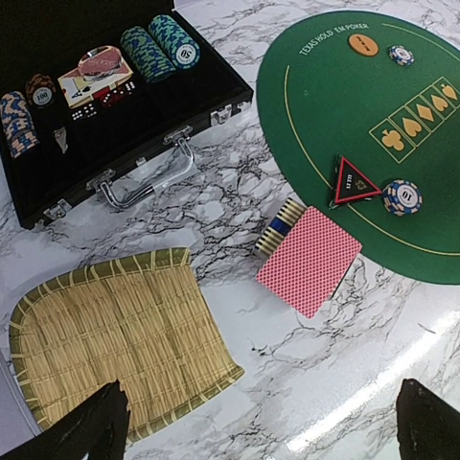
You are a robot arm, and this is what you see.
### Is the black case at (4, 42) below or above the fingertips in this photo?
Above

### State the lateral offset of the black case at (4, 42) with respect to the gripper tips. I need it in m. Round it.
Left by 0.30 m

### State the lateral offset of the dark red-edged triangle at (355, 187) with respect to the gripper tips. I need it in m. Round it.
Right by 0.11 m

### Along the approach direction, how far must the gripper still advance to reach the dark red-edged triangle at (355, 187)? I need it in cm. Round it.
~27 cm

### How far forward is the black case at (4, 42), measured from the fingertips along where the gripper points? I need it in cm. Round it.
~26 cm

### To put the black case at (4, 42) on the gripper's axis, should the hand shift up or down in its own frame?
Up

